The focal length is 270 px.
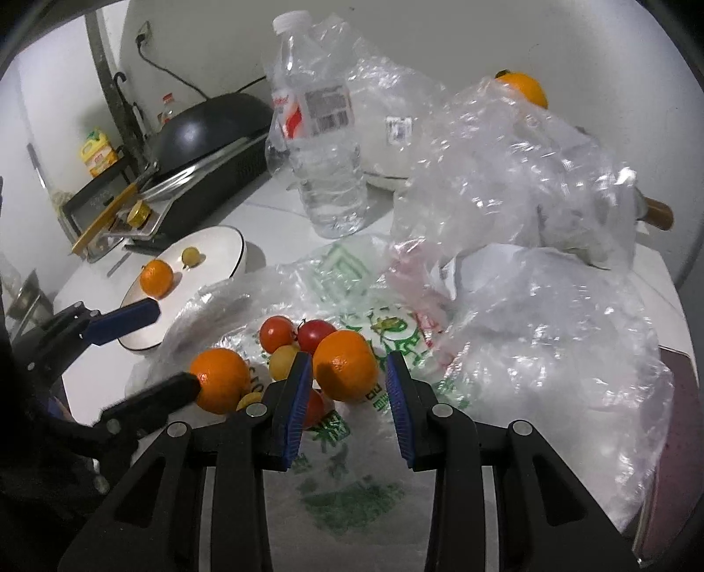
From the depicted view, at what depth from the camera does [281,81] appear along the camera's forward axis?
0.167 metres

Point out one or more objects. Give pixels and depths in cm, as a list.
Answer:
- printed plastic bag (352, 440): 13.6 cm
- orange (346, 366): 13.1 cm

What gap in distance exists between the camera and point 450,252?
0.141 meters

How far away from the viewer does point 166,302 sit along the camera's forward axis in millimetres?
252

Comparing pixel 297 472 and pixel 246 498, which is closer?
pixel 246 498

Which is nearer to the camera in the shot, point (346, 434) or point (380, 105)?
point (346, 434)

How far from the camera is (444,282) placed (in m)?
0.132

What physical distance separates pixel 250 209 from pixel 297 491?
0.368 metres

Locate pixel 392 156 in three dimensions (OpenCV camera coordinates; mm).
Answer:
(48, -142, 266)

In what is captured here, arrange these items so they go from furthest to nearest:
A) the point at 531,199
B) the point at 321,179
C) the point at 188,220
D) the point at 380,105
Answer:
the point at 188,220, the point at 380,105, the point at 321,179, the point at 531,199

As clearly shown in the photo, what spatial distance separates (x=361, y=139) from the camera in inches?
10.70

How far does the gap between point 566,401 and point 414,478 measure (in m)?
0.087

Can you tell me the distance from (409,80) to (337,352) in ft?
0.898

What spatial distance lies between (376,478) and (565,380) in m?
0.110

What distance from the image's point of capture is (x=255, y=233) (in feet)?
1.047

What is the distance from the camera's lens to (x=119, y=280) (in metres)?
0.353

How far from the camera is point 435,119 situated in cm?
13.9

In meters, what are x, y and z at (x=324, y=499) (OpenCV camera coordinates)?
(-0.013, 0.115, 0.114)
